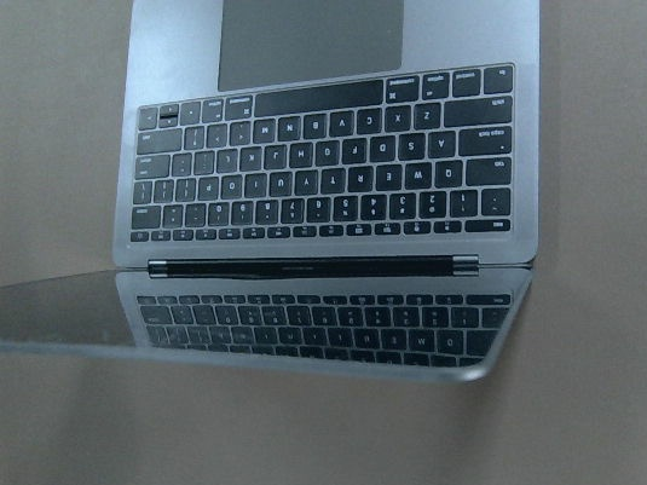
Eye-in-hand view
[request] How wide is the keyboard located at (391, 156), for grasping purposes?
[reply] About 10.1 cm.
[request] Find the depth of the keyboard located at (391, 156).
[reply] The keyboard located at (391, 156) sits about 35.0 cm away.
